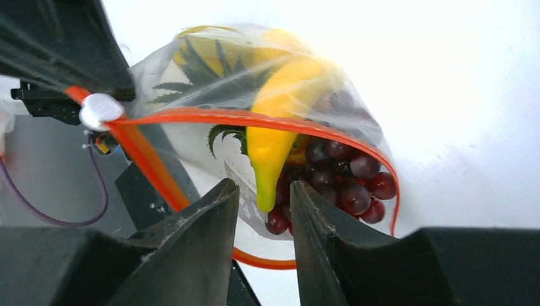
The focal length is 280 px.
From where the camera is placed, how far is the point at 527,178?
0.25 m

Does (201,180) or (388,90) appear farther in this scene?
(201,180)

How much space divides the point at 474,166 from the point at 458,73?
0.307ft

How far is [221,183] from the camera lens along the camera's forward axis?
13.0 centimetres

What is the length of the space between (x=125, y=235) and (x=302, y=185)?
1.459 ft

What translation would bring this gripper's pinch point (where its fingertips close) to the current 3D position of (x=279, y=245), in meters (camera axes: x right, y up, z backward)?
(0.018, -0.100, -0.197)

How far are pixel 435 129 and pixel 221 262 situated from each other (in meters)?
0.27

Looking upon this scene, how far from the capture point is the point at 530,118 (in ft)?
0.81

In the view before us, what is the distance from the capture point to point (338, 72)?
1.071 ft

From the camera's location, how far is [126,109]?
0.13 meters

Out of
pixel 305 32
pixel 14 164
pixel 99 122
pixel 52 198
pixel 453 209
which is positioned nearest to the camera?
pixel 99 122

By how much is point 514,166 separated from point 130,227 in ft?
1.70

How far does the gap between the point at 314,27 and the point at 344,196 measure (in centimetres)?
24.4

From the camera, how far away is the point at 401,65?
29.8 centimetres

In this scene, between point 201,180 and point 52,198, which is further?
point 52,198

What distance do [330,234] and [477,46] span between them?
301 mm

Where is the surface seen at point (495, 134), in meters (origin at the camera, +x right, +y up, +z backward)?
(0.217, 0.016, -0.258)

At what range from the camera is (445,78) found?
0.916 feet

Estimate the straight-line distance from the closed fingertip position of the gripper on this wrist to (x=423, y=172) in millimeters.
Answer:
211

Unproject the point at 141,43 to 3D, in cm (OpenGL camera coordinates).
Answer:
(-22.3, 19.0, -47.9)

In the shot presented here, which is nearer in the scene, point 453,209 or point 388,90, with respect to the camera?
point 453,209

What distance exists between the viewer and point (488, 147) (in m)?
0.26

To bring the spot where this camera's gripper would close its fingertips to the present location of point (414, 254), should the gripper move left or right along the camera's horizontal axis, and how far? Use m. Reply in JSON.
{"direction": "right", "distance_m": 0.021}

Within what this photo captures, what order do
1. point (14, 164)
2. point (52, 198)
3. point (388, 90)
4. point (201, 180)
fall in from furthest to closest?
point (14, 164) → point (52, 198) → point (201, 180) → point (388, 90)

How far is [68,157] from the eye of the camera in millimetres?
548

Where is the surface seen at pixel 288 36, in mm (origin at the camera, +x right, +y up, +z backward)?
(27, 151, -357)

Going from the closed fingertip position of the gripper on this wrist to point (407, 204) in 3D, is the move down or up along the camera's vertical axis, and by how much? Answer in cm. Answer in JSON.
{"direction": "down", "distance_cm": 3.8}
